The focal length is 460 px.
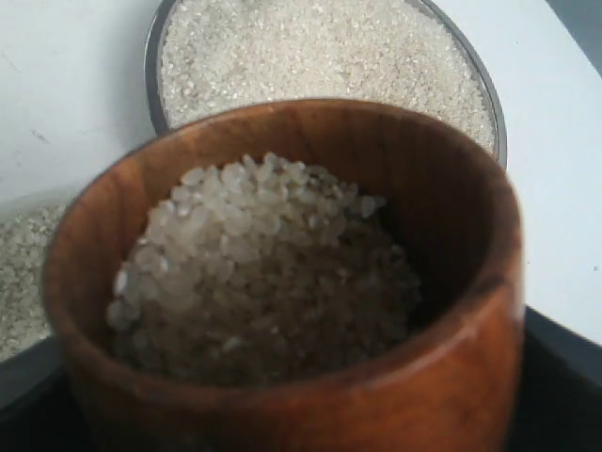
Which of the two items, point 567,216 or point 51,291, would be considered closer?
point 51,291

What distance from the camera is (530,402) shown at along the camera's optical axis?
81 mm

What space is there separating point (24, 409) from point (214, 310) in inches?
1.30

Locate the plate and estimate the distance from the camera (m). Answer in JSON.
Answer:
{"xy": [150, 75], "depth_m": 0.243}

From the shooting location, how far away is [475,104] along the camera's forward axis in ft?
1.04

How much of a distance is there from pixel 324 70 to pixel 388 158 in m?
0.20

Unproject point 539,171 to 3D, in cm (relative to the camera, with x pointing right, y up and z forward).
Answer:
(18.4, 2.7, 35.9)

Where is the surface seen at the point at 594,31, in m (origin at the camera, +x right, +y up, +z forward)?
(0.289, 0.173, 0.460)

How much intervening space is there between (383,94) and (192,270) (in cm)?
24.7

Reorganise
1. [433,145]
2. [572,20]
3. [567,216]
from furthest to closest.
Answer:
1. [572,20]
2. [567,216]
3. [433,145]

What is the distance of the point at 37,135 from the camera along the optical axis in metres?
0.25

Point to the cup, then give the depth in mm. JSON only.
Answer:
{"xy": [451, 377], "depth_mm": 58}

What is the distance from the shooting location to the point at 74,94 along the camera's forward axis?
0.26 metres

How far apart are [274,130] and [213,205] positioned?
0.074 ft

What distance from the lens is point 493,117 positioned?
316 millimetres

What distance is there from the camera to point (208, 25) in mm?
261

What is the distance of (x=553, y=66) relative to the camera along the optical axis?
41.0 cm

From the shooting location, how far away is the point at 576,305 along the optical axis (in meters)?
0.33

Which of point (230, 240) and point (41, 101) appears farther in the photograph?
point (41, 101)
